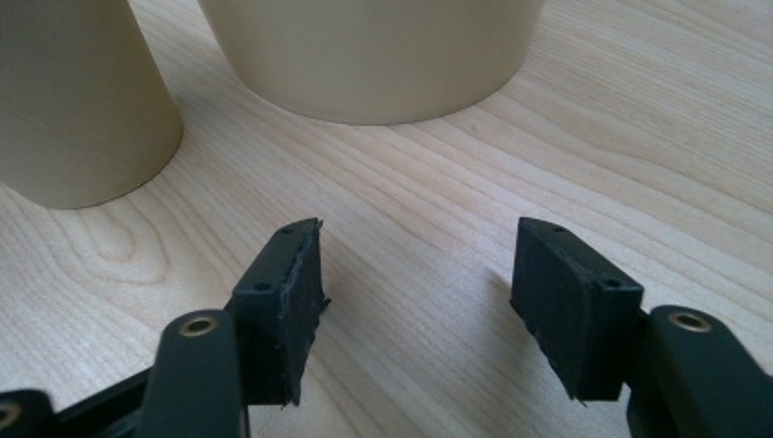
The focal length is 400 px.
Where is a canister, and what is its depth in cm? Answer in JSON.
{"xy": [374, 55], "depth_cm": 11.9}
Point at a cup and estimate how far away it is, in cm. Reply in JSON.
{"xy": [77, 110], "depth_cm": 9.9}
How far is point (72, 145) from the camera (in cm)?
10.4
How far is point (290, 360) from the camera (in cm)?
6.7
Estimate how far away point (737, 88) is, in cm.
15.4
